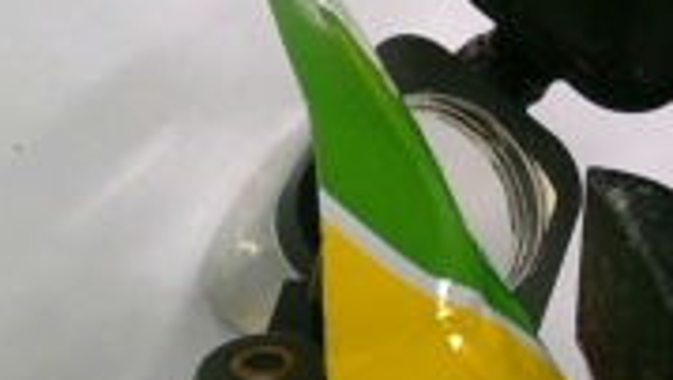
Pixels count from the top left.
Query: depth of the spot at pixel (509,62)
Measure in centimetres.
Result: Somewhere near 22.6 centimetres.
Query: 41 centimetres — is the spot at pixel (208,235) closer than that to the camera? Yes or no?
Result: yes
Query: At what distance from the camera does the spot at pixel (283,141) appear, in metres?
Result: That's 0.285 metres.
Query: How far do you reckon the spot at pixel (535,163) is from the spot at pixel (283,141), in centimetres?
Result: Straight line: 9.7 centimetres.
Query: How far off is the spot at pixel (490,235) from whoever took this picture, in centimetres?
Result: It's roughly 22.2 centimetres from the lens.
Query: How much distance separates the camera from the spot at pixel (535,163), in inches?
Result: It's roughly 8.7 inches from the lens.
